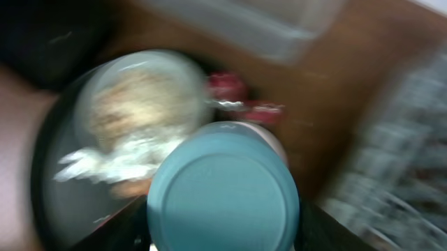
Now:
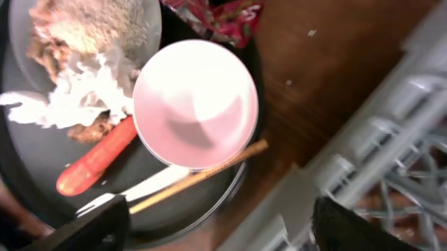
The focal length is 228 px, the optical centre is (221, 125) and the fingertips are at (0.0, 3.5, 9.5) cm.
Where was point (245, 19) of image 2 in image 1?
[274, 112]
